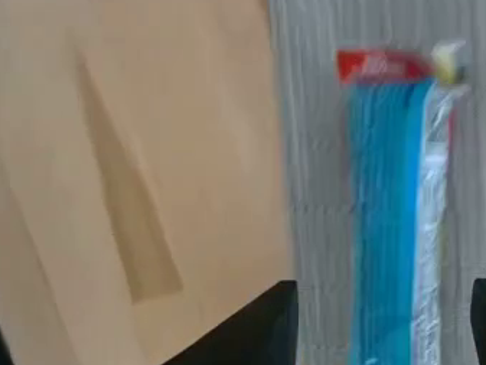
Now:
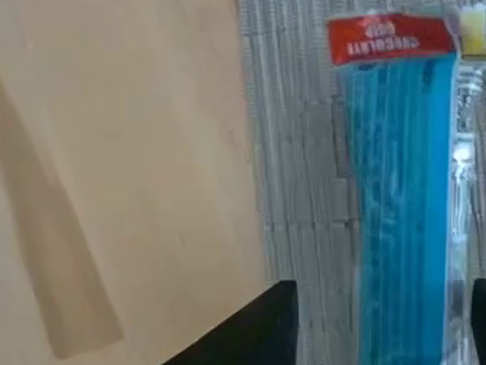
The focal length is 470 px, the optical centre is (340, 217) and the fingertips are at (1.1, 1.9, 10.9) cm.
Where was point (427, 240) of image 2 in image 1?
[402, 226]
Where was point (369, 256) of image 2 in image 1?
[360, 236]
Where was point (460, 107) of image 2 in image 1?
[432, 123]
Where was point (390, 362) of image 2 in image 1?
[373, 319]
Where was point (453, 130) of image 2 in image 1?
[424, 142]
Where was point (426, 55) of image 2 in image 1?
[407, 81]
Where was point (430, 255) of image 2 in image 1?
[404, 239]
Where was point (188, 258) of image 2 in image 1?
[232, 229]
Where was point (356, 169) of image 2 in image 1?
[354, 166]
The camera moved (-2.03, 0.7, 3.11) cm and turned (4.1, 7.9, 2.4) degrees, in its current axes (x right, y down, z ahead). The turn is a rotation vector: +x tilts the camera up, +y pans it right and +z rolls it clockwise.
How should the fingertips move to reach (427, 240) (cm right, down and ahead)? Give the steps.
In image 1: (402, 226)
Lens distortion: small
Corrected for the turn = (402, 226) rotated by (-4.1, -7.9, -2.4) degrees = (338, 258)
Shift in x = 338 - 427 = -89 px
Pixels from centre = 338 - 340 = -2 px
Depth = (focal length × move right - pixels from centre × move ahead) / shift = (470 × (-2.03) - (-2) × 3.11) / (-89) = (-954.1 - (-6.22)) / (-89) = -947.88 / (-89) = 10.7 cm
Right of the camera = (x - centre x) × depth / focal length = (427 - 340) × 10.7 / 470 = 2.0 cm
Down from the camera = (y - centre y) × depth / focal length = (240 - 217) × 10.7 / 470 = 0.5 cm
From the fingertips = (right, down, depth) - fingertips = (2.0, 0.5, 10.7) - (1.1, 1.9, 10.9) = (0.9, -1.4, -0.2) cm
If I closed now, would that point be between the fingertips? maybe
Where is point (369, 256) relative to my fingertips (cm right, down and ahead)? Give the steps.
In image 1: (360, 236)
Lens distortion: small
Corrected for the turn = (360, 236) rotated by (-4.1, -7.9, -2.4) degrees = (296, 271)
Shift in x = 296 - 369 = -73 px
Pixels from centre = 296 - 340 = -44 px
Depth = (focal length × move right - pixels from centre × move ahead) / shift = (470 × (-2.03) - (-44) × 3.11) / (-73) = (-954.1 - (-136.84)) / (-73) = -817.26 / (-73) = 11.2 cm
Right of the camera = (x - centre x) × depth / focal length = (369 - 340) × 11.2 / 470 = 0.7 cm
Down from the camera = (y - centre y) × depth / focal length = (256 - 217) × 11.2 / 470 = 0.9 cm
From the fingertips = (right, down, depth) - fingertips = (0.7, 0.9, 11.2) - (1.1, 1.9, 10.9) = (-0.4, -1.0, 0.3) cm
If I closed now, would that point be between the fingertips? maybe
